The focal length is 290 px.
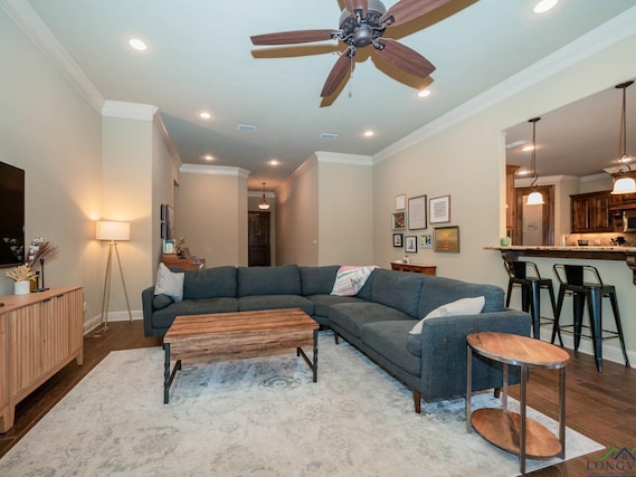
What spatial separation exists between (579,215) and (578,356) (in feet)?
20.6

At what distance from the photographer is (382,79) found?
3531 millimetres

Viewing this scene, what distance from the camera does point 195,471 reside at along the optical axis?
4.69 feet

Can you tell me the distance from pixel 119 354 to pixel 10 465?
5.13ft

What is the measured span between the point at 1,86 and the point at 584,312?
5.86 metres

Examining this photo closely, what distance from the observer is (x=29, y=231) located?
8.52 ft

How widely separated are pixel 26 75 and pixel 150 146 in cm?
173

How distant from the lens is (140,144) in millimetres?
4189

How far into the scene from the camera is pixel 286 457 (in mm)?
1553

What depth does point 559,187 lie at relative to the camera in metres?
7.81

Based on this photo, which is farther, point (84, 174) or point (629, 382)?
point (84, 174)

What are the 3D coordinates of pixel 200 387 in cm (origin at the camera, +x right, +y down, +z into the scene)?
(-96, 121, 230)

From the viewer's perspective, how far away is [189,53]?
295 cm

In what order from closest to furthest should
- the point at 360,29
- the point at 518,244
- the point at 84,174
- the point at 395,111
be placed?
the point at 360,29, the point at 84,174, the point at 395,111, the point at 518,244

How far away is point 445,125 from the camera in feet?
15.1

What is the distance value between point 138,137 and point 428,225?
482cm

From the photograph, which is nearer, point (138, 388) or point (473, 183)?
point (138, 388)

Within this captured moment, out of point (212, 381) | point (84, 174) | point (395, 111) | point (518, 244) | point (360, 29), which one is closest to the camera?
point (360, 29)

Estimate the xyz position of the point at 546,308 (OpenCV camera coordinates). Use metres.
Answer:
(2.76, 0.86, 3.66)

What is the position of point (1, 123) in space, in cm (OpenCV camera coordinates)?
(-257, -93, 222)

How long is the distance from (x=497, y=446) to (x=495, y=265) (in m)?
2.74

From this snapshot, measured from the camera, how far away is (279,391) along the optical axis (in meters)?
2.25
